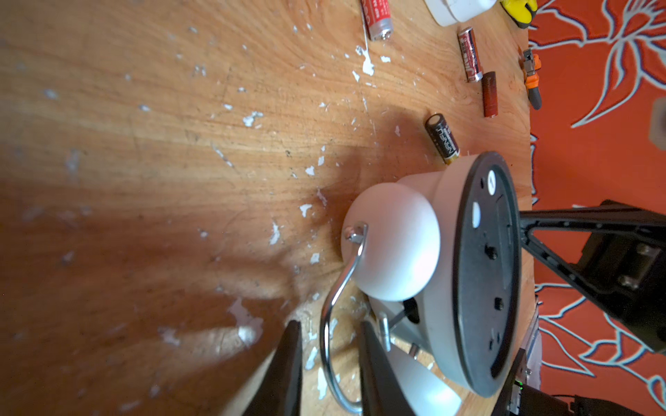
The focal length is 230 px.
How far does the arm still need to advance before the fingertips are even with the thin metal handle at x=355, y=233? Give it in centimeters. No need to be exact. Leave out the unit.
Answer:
2
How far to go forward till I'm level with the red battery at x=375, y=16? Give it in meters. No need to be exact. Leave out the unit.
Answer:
0.10
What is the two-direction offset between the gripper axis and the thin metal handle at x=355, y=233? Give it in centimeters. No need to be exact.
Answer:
1 to the right, then 3 up
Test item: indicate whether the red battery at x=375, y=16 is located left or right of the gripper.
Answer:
right
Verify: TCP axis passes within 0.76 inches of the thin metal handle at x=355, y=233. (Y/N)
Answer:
N.
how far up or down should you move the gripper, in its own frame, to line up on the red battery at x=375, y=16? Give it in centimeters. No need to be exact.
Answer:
12 up
